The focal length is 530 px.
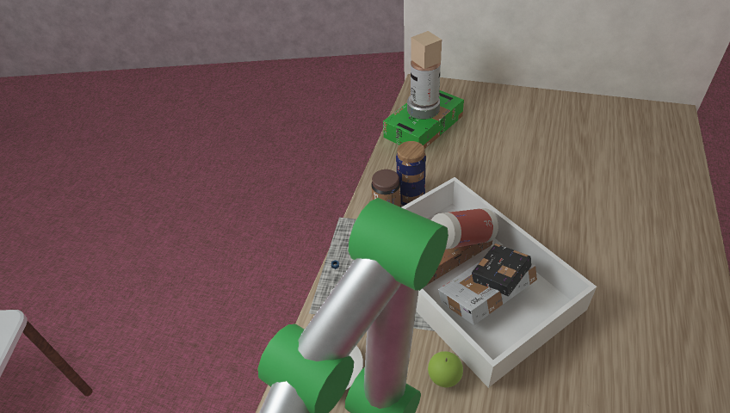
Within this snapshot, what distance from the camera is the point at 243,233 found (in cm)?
225.7

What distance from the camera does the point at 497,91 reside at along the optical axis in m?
1.544

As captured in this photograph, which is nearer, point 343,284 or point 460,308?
point 343,284

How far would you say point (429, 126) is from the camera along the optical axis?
1357 mm

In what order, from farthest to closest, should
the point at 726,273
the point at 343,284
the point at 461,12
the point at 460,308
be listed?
the point at 461,12 > the point at 726,273 > the point at 460,308 > the point at 343,284

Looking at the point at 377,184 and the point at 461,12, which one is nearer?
the point at 377,184

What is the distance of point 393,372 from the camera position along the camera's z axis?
640 mm

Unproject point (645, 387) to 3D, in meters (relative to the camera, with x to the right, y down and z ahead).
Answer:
(0.477, 0.309, 0.907)

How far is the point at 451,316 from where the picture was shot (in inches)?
40.32

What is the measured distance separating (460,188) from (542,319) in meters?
0.331

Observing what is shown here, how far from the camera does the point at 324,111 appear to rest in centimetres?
284.2

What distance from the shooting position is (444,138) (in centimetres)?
141.0

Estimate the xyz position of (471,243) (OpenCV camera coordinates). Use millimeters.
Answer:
(206, 71, 1032)

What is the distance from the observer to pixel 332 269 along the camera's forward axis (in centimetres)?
112.4

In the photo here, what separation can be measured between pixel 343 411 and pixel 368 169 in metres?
0.619

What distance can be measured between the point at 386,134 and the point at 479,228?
47.8 centimetres

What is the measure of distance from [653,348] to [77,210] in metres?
2.350
